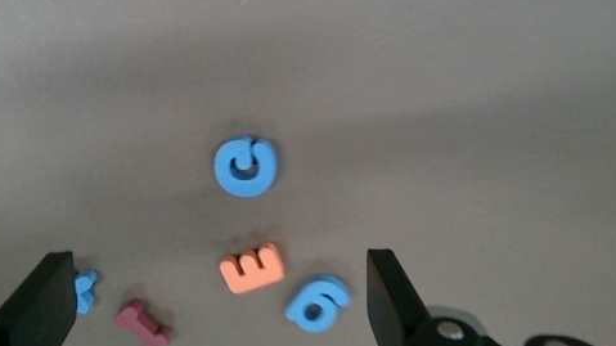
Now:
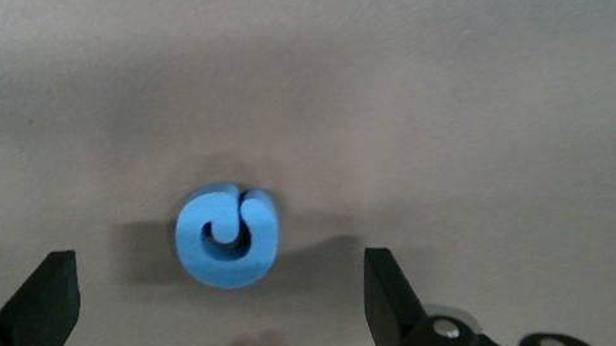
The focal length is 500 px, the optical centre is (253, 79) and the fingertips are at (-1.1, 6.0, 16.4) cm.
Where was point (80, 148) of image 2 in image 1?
[137, 111]
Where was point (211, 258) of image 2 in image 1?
[235, 179]
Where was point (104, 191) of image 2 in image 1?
[158, 138]
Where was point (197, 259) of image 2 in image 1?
[226, 179]
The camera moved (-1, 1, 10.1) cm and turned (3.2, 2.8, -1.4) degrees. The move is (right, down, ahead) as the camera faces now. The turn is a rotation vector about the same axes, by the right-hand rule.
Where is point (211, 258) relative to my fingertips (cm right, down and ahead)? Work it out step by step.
In image 1: (235, 179)
Lens distortion: small
Without the rotation = (235, 179) rotated by (-3.2, -2.8, 1.4) degrees = (207, 208)
Shift in y = 208 − 258 = -50 px
Pixels from centre = 208 − 79 = 129 px
Depth = (focal length × move down − pixels from centre × move ahead) ÷ shift = (500 × 1 − 129 × 10.1) ÷ (-50) = (500 − 1302.9) ÷ (-50) = -802.9 ÷ (-50) = 16.1 cm
Right of the camera = (x − centre x) × depth ÷ focal length = (211 − 253) × 16.1 ÷ 500 = -1.4 cm
Down from the camera = (y − centre y) × depth ÷ focal length = (258 − 79) × 16.1 ÷ 500 = 5.8 cm
From the fingertips = (right, down, depth) − fingertips = (-1.4, 5.8, 16.1) − (-1.1, 6.0, 16.4) = (-0.3, -0.2, -0.3) cm
Would closing now pinch that exact spot? yes
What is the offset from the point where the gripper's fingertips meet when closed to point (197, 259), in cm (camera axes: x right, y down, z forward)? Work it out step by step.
In image 1: (226, 179)
Lens distortion: small
Without the rotation = (226, 179) rotated by (-3.2, -2.8, 1.4) degrees = (198, 208)
Shift in y = 208 − 259 = -51 px
Pixels from centre = 208 − 79 = 129 px
Depth = (focal length × move down − pixels from centre × move ahead) ÷ shift = (500 × 1 − 129 × 10.1) ÷ (-51) = (500 − 1302.9) ÷ (-51) = -802.9 ÷ (-51) = 15.7 cm
Right of the camera = (x − centre x) × depth ÷ focal length = (197 − 253) × 15.7 ÷ 500 = -1.8 cm
Down from the camera = (y − centre y) × depth ÷ focal length = (259 − 79) × 15.7 ÷ 500 = 5.7 cm
From the fingertips = (right, down, depth) − fingertips = (-1.8, 5.7, 15.7) − (-1.1, 6.0, 16.4) = (-0.7, -0.3, -0.7) cm
Would closing now pinch that exact spot? yes
